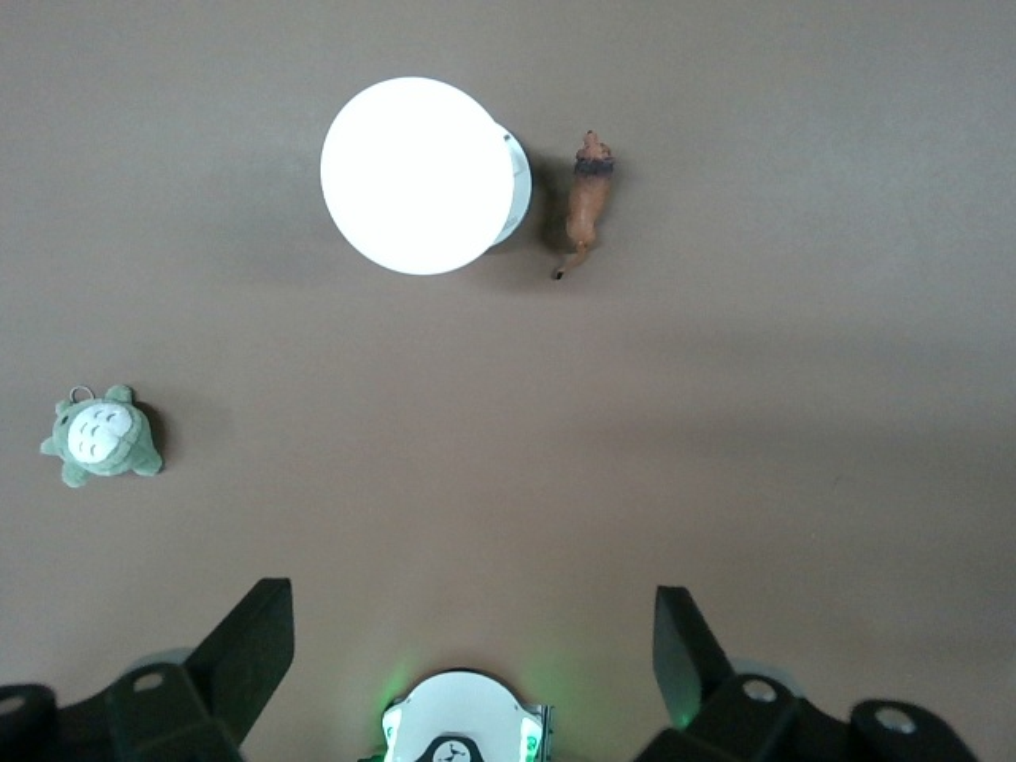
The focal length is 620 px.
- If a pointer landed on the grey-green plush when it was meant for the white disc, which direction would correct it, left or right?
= right
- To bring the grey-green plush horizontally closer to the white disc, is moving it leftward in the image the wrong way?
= yes
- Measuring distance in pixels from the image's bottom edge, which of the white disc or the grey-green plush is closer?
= the grey-green plush
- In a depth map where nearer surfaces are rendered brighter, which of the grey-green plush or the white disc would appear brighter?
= the white disc
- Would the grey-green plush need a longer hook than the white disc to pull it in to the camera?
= yes
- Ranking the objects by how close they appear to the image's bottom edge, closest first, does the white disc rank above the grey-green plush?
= no
